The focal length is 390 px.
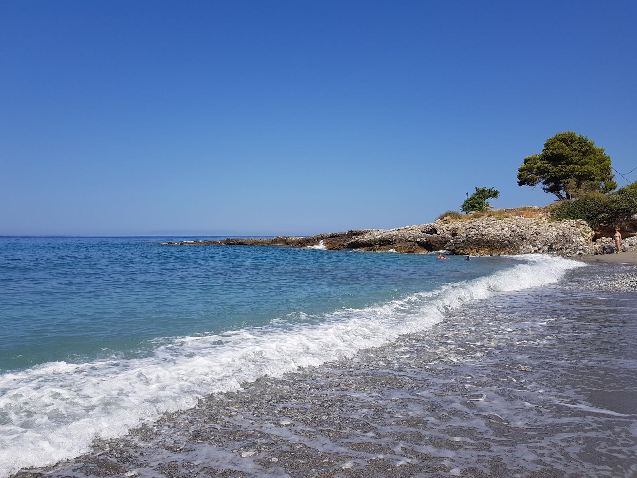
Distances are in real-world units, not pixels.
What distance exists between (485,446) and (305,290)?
9958 millimetres

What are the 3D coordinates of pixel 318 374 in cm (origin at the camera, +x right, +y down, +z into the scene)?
(0, 185, 535)

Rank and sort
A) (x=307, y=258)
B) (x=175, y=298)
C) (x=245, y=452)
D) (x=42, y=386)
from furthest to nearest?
(x=307, y=258), (x=175, y=298), (x=42, y=386), (x=245, y=452)

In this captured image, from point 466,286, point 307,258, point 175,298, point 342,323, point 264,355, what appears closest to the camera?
point 264,355

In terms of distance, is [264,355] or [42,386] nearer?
[42,386]

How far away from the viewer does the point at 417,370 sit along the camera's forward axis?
5.42m

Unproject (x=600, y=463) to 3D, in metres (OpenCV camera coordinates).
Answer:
(2.13, 1.69, 2.96)

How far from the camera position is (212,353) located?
5922mm

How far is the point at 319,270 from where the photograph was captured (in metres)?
20.8

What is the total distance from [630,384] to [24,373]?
751cm

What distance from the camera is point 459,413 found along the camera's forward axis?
397 cm

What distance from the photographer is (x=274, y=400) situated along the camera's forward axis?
4418 millimetres

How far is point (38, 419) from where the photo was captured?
3805 mm

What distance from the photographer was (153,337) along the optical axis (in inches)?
272

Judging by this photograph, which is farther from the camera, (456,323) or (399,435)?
(456,323)

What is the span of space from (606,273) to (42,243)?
74053mm

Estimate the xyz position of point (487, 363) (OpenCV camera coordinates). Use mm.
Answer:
(2440, 1797, 5652)

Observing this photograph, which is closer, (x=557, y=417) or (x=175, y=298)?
(x=557, y=417)

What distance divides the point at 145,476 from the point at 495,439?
2856 millimetres

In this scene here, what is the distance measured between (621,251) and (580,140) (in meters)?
21.8

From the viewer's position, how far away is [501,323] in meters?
8.41

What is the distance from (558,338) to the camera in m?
6.91

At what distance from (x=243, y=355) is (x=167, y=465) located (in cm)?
283
